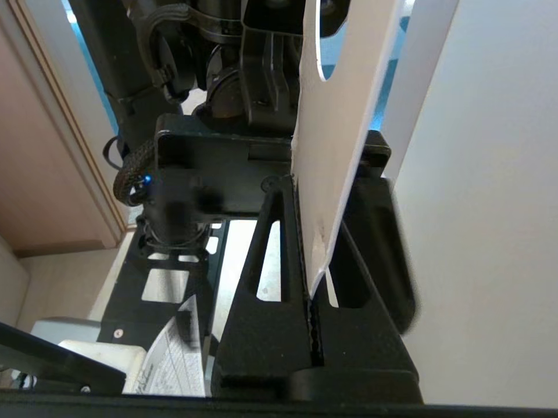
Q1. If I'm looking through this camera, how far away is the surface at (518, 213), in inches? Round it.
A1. 19 inches

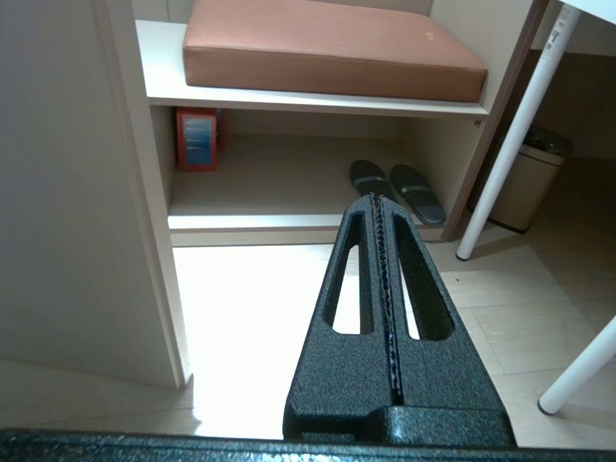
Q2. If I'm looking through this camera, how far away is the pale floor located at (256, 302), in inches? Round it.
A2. 40 inches

